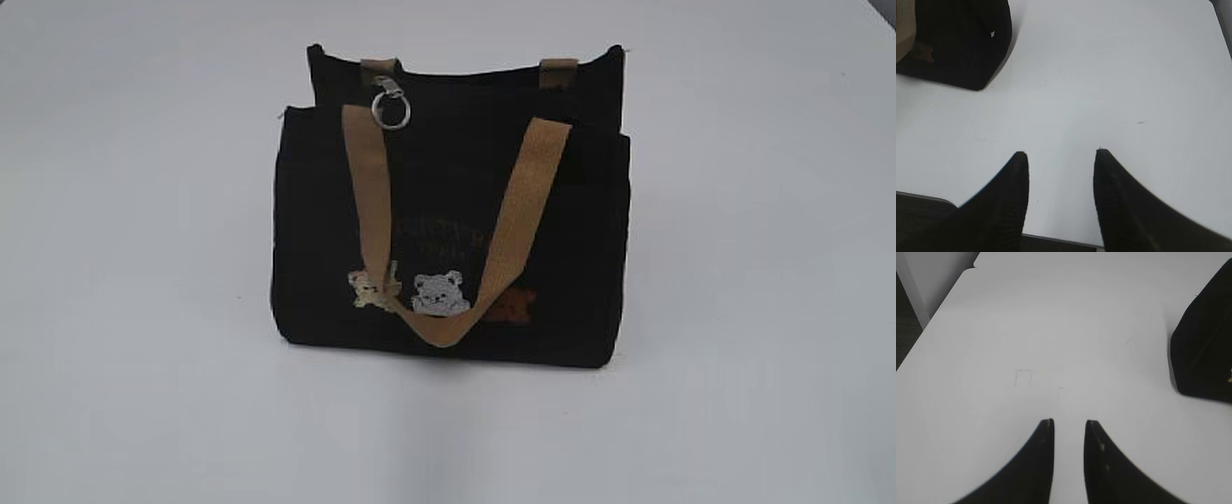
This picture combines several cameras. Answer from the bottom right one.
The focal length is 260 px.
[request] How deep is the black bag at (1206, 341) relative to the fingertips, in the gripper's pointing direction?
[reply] 21 centimetres
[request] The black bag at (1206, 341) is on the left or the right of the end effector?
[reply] right
